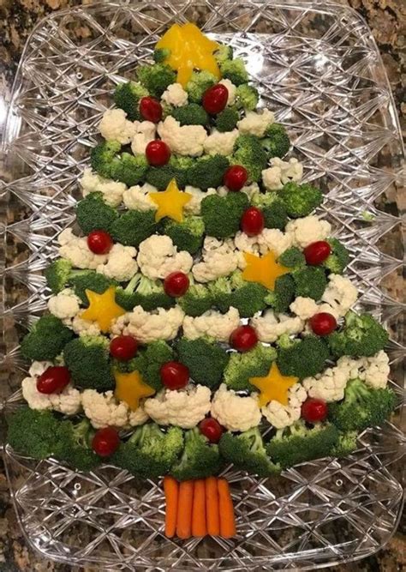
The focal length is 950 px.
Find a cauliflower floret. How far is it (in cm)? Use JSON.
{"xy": [149, 324], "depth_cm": 83.0}
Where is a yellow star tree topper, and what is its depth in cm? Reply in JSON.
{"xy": [188, 51], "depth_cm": 87.4}
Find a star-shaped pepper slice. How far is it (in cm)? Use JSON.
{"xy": [273, 386], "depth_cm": 84.2}
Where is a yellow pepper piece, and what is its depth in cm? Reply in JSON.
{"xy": [102, 308], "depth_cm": 84.1}
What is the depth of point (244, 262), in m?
0.849
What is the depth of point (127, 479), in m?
0.873
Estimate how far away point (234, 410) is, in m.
0.829
